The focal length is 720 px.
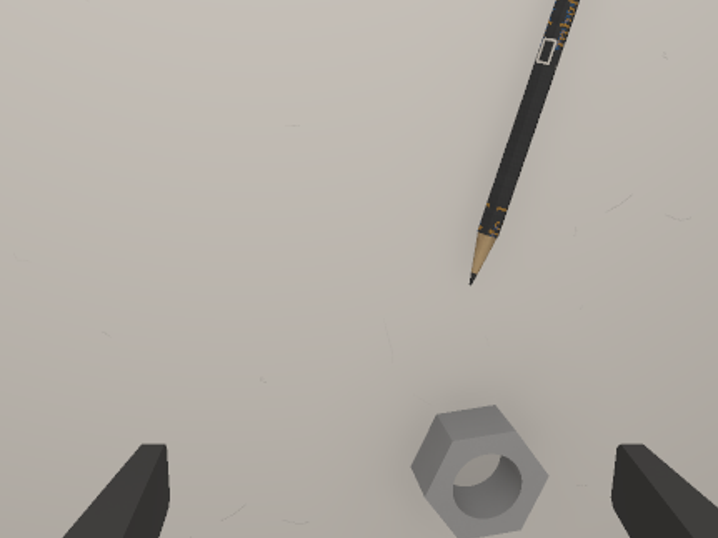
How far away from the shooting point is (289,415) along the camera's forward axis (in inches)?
10.01

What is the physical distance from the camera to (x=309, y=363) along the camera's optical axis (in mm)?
251

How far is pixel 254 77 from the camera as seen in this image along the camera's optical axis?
223mm

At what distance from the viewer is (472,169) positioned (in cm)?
24.2

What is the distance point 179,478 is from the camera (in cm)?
25.3

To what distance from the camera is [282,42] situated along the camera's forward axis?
22.1 centimetres

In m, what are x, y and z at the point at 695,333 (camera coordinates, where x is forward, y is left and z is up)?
(0.273, -0.125, -0.024)

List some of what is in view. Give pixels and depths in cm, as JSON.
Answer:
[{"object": "nut", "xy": [488, 497], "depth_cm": 26.5}, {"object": "pencil", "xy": [532, 102], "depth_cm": 23.2}]

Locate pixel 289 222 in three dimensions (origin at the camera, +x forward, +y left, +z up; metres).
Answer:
(0.237, 0.023, 0.016)

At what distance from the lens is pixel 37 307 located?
0.23m

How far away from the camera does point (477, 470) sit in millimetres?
273
